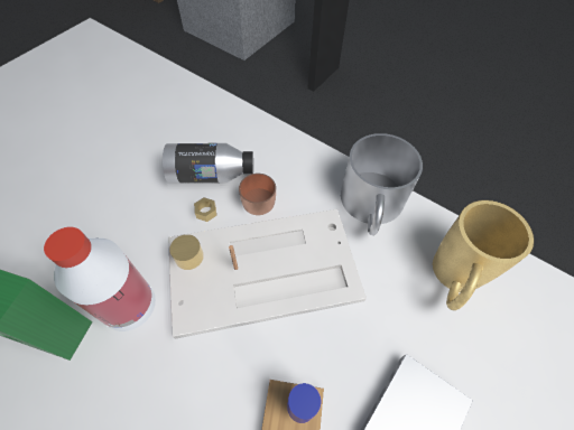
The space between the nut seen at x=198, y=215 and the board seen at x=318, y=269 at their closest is 1.8 centimeters.
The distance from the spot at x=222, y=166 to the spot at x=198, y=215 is 6.8 centimeters.
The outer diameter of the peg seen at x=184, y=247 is 3.3 centimeters.
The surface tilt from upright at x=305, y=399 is 90°.
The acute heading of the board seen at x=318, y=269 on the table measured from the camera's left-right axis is 12°.
